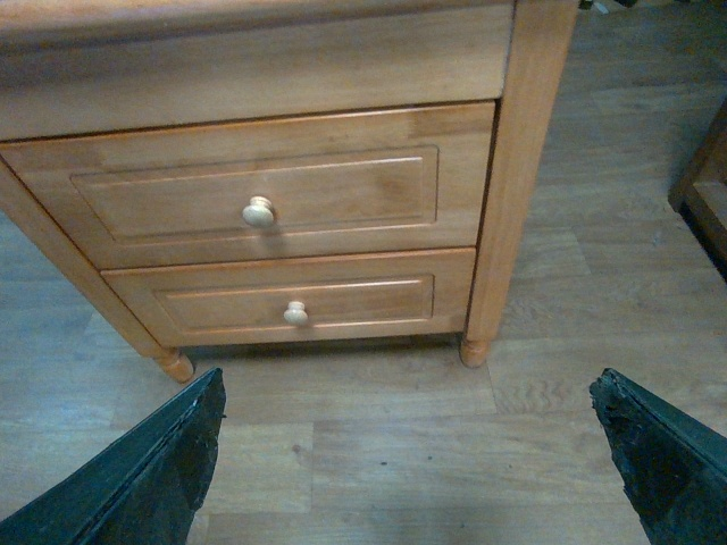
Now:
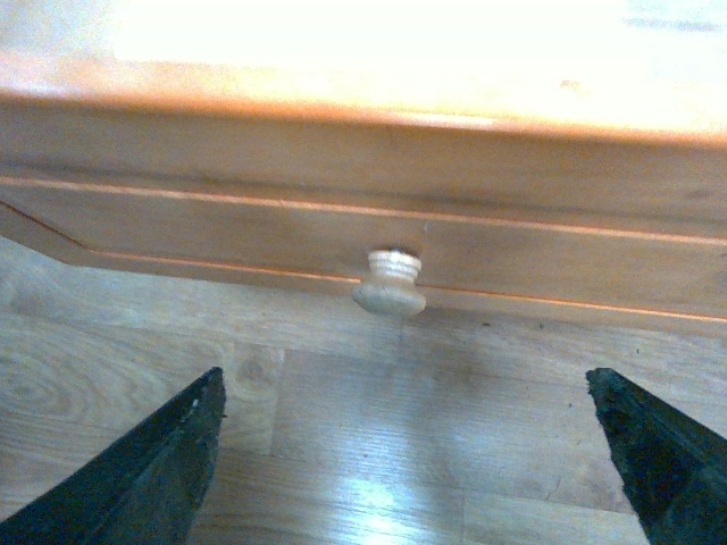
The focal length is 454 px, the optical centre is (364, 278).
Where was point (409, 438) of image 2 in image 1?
out of view
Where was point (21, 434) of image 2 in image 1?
out of view
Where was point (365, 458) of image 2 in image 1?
out of view
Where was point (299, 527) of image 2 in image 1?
out of view
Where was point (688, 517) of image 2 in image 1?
on the gripper
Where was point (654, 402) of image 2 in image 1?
on the gripper
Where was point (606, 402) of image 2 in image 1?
on the gripper
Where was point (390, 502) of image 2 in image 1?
out of view
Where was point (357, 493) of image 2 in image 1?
out of view
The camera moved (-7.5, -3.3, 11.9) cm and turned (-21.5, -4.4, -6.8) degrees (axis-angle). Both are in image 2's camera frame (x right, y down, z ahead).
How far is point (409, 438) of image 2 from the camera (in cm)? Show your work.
Same point in image 1: out of view, so can't triangulate
Depth ≈ 44.1 cm
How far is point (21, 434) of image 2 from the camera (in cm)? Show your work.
Same point in image 1: out of view, so can't triangulate
Depth ≈ 47.6 cm
